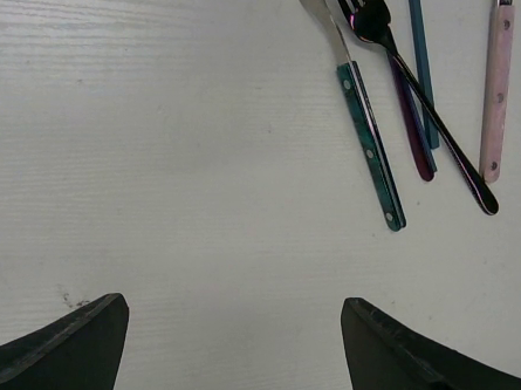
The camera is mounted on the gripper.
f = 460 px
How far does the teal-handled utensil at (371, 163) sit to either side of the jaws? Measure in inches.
Right 3.3 in

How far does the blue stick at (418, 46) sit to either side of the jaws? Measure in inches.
Right 4.4 in

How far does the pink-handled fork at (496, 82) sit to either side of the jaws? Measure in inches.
Right 6.7 in

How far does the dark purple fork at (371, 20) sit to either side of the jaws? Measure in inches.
Right 3.0 in

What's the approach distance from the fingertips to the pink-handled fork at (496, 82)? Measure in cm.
20.4 cm

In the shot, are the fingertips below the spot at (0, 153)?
Yes

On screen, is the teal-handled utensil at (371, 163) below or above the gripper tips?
Above

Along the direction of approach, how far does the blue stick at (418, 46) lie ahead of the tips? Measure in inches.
8.1 in

